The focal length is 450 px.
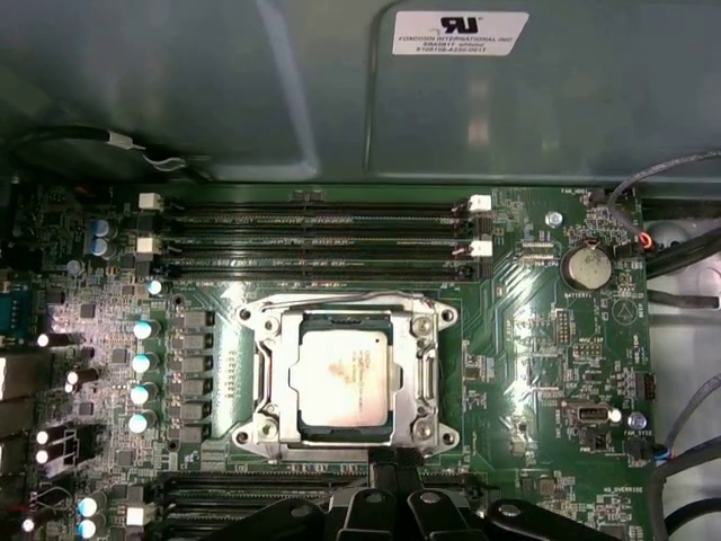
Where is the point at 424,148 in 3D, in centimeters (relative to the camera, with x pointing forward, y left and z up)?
(17.7, -2.5, 5.1)

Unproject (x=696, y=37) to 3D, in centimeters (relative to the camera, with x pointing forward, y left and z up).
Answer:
(10.6, -8.0, 5.7)

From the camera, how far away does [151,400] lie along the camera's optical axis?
0.20m

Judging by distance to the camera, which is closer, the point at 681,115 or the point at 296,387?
the point at 681,115

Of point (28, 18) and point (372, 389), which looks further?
point (372, 389)

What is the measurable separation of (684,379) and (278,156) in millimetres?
225

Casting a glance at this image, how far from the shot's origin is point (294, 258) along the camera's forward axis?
0.21 metres

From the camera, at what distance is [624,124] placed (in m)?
0.15

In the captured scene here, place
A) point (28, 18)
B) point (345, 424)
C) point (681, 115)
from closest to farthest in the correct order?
point (28, 18), point (681, 115), point (345, 424)

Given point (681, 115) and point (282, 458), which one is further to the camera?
point (282, 458)

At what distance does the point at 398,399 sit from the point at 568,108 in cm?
13.2

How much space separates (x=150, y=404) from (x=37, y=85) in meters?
0.14

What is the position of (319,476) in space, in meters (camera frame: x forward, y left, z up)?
(0.200, 0.019, -0.090)

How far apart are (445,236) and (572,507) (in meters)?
0.14

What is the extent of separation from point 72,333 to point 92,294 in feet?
0.07

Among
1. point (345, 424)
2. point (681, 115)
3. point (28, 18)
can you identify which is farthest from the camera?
point (345, 424)

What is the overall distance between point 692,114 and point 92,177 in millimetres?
243

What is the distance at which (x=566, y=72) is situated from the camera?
0.399 ft

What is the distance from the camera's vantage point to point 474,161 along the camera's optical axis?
191 mm

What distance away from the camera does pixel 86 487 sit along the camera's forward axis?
20.1 centimetres

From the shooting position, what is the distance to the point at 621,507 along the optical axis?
201 millimetres

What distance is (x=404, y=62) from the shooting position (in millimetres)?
118

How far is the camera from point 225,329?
8.18 inches
